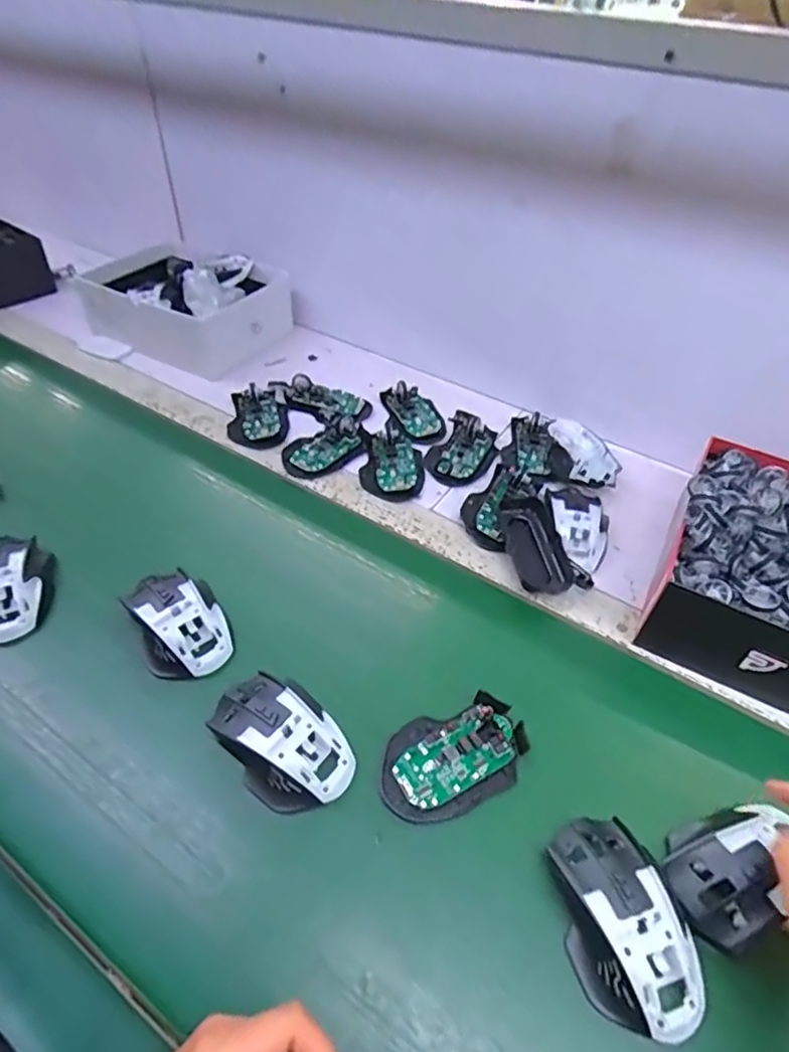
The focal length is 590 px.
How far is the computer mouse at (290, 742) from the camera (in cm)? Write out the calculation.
Opposite edges: (242, 682), (326, 804)
True size ≈ 11.0 cm
Apparent size = √((326 - 242)² + (804 - 682)²) = 148 px
Distance from the camera = focal length × true size / apparent size = 590 × 11.0 / 148 = 43.9 cm
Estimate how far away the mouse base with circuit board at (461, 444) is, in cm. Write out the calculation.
Opposite edges: (479, 418), (435, 480)
True size ≈ 9.3 cm
Apparent size = √((479 - 435)² + (480 - 418)²) = 76 px
Distance from the camera = focal length × true size / apparent size = 590 × 9.3 / 76 = 72.2 cm
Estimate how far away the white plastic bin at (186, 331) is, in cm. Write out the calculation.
Opposite edges: (75, 282), (291, 330)
True size ≈ 32.7 cm
Apparent size = √((291 - 75)² + (330 - 282)²) = 221 px
Distance from the camera = focal length × true size / apparent size = 590 × 32.7 / 221 = 87.3 cm
